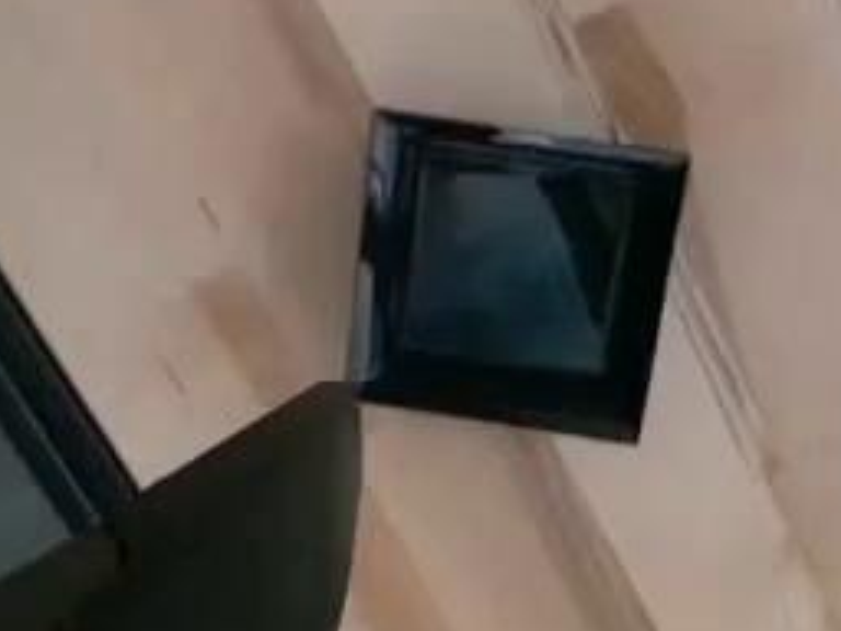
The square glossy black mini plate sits 0.220 m from the camera.
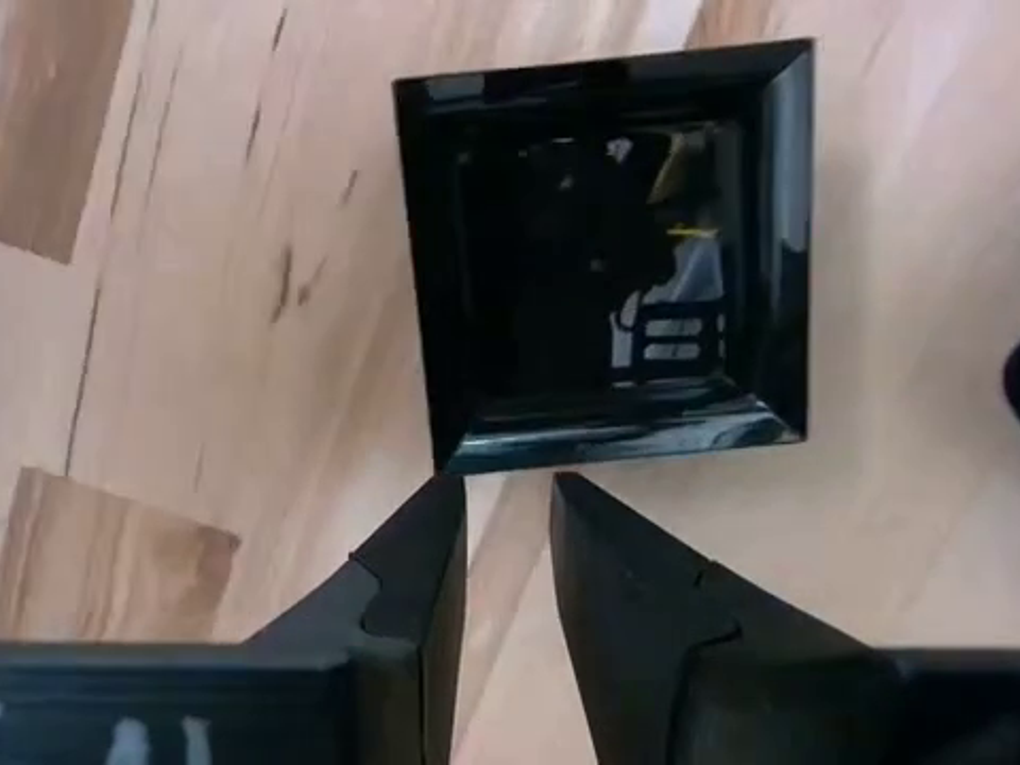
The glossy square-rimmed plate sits 0.114 m from the camera.
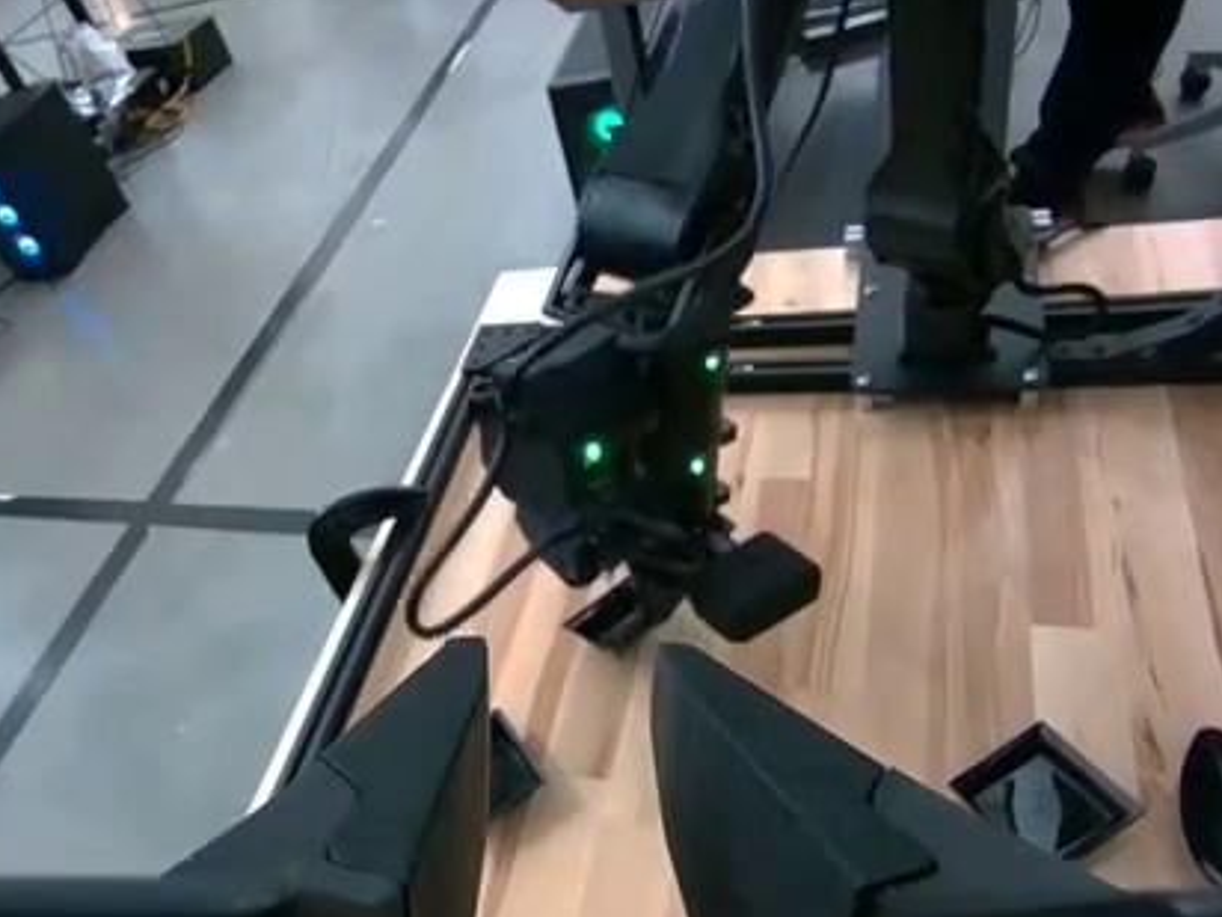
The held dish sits 0.471 m from the camera.
